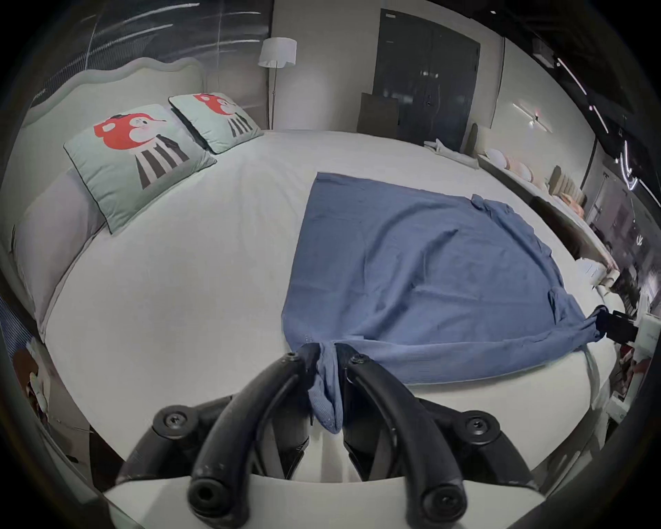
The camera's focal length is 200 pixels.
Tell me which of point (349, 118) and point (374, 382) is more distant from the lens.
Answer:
point (349, 118)
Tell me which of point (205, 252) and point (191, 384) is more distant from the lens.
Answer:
point (205, 252)
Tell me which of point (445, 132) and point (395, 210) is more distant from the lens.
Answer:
point (445, 132)
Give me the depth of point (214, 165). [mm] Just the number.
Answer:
521
